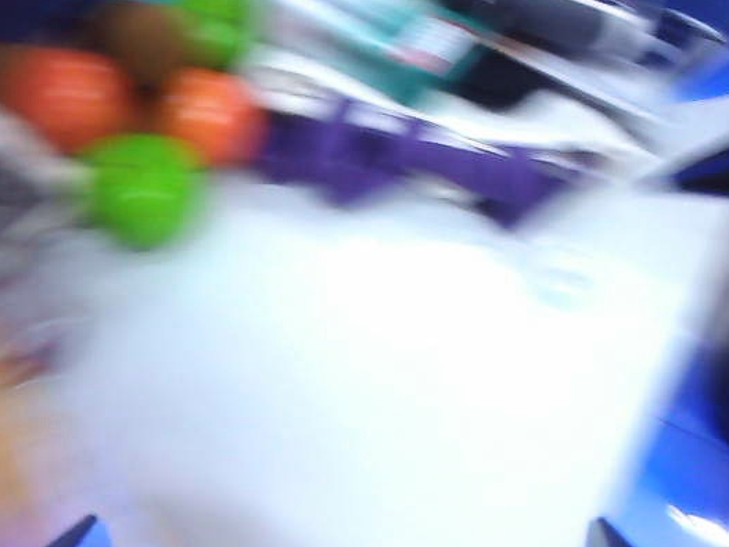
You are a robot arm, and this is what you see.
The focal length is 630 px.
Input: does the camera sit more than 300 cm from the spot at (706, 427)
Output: no
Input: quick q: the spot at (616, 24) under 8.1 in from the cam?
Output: no
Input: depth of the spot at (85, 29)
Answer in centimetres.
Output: 46.8 cm
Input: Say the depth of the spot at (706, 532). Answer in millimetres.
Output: 1037 mm
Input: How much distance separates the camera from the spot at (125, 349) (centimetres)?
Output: 43.3 cm
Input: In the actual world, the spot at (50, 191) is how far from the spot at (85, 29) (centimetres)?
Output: 11.9 cm
